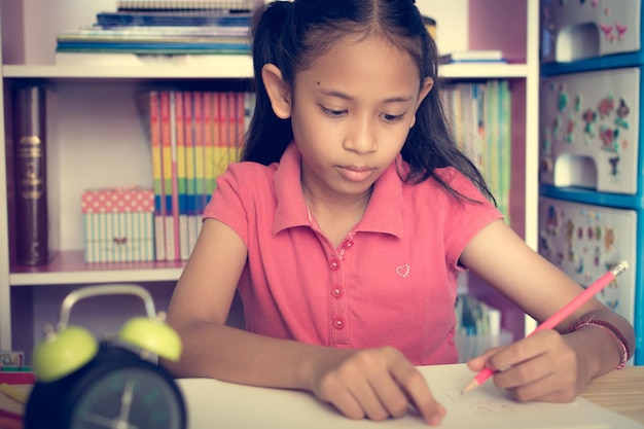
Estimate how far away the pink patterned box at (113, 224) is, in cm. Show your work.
Endpoints: (117, 187), (117, 262)
True span ≈ 15.5 cm
Span in pixels = 262 - 187 = 75 px
Focal length ≈ 760 px
Distance from the camera = focal length · true span / span in pixels = 760 · 15.5 / 75 = 157.1 cm
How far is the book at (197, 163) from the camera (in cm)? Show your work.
Endpoints: (196, 92), (193, 247)
True span ≈ 32.7 cm
Span in pixels = √((196 - 193)² + (247 - 92)²) = 155 px
Distance from the camera = focal length · true span / span in pixels = 760 · 32.7 / 155 = 160.3 cm
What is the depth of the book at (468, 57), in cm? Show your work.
Endpoints: (438, 58), (503, 55)
True span ≈ 13.0 cm
Span in pixels = √((503 - 438)² + (58 - 55)²) = 65 px
Distance from the camera = focal length · true span / span in pixels = 760 · 13.0 / 65 = 152.0 cm
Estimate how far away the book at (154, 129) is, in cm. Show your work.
Endpoints: (146, 91), (160, 261)
True span ≈ 35.6 cm
Span in pixels = √((160 - 146)² + (261 - 91)²) = 171 px
Distance from the camera = focal length · true span / span in pixels = 760 · 35.6 / 171 = 158.2 cm
